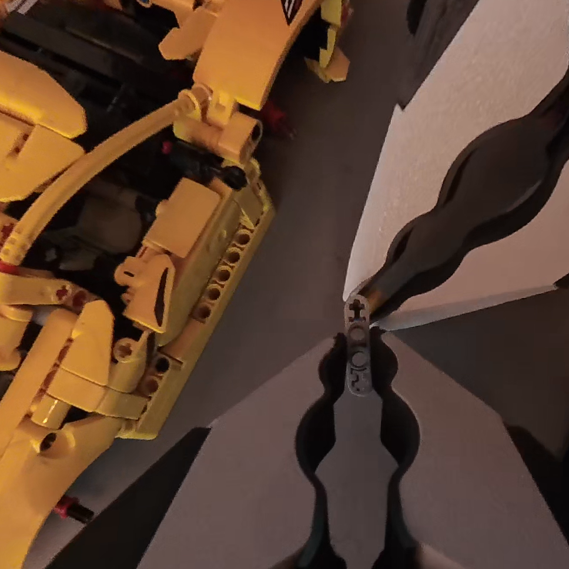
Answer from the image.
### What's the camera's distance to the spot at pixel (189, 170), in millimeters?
165 mm

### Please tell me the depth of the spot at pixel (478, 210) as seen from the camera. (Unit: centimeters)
18.7 cm

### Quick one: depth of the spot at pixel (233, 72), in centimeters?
16.8 cm

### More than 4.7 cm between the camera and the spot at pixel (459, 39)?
yes

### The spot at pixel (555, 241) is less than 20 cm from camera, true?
yes

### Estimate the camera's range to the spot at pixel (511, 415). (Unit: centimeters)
15.6 cm

